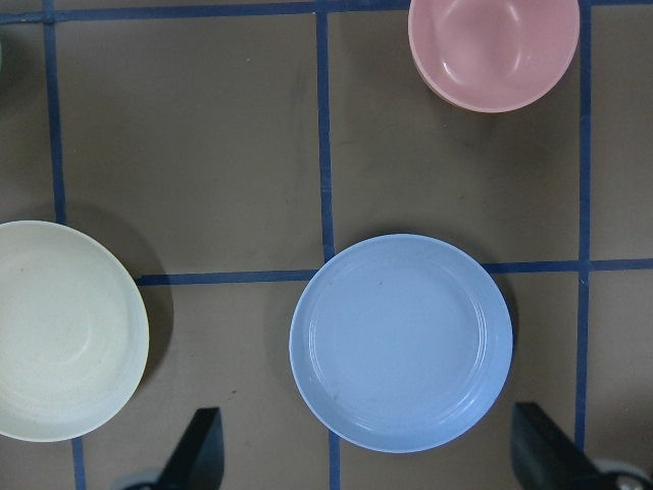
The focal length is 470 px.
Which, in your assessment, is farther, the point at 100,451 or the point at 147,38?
the point at 100,451

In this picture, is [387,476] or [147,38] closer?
[147,38]

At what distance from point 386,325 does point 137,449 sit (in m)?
0.267

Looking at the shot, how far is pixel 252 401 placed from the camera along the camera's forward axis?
45.1cm

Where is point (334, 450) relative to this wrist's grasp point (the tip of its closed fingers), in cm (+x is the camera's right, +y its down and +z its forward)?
(-0.9, 14.2, 29.7)

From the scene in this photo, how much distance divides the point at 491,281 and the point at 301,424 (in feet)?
0.735

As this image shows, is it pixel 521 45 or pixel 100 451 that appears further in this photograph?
pixel 100 451

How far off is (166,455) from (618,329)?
450mm

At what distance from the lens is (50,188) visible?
1.416 feet

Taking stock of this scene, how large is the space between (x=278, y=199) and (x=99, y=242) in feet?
0.557

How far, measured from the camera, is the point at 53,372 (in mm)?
439

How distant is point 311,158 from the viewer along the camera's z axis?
433 millimetres

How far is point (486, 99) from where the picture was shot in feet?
1.320

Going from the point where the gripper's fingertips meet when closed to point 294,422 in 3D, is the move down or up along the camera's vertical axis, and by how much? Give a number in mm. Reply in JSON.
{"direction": "down", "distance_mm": 113}

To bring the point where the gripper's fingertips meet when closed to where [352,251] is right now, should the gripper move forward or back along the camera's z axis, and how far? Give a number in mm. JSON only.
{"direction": "forward", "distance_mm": 264}

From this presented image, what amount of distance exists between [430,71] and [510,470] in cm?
38.3

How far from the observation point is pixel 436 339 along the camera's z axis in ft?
1.459

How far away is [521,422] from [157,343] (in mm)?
378

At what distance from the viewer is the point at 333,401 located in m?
0.445

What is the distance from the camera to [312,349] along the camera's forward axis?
0.441 m

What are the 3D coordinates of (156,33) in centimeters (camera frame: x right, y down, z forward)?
(-15.8, -18.7, 42.2)

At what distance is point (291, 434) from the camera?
0.454m

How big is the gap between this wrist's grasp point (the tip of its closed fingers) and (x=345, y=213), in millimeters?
291

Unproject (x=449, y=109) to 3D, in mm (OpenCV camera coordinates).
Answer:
(107, -121, 431)

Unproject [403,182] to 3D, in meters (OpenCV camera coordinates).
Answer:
(0.065, -0.055, 0.436)
